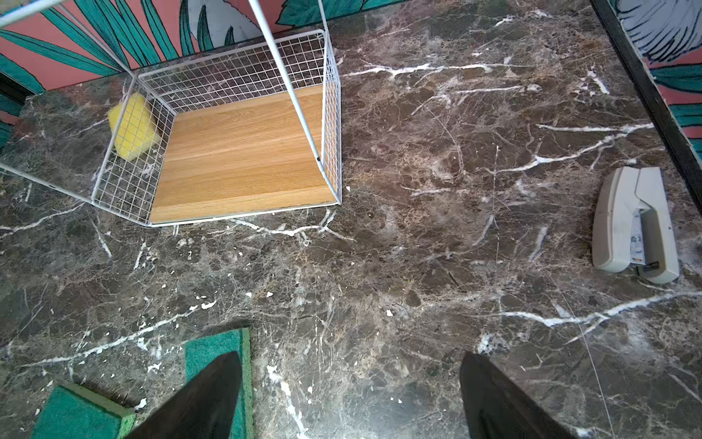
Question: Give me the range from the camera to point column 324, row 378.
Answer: That's 27 cm.

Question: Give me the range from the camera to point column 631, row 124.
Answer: That's 29 cm.

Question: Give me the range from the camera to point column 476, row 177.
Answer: That's 31 cm.

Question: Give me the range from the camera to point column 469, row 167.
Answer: That's 31 cm.

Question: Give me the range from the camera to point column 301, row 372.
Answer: That's 28 cm.

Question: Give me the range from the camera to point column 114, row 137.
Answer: That's 35 cm.

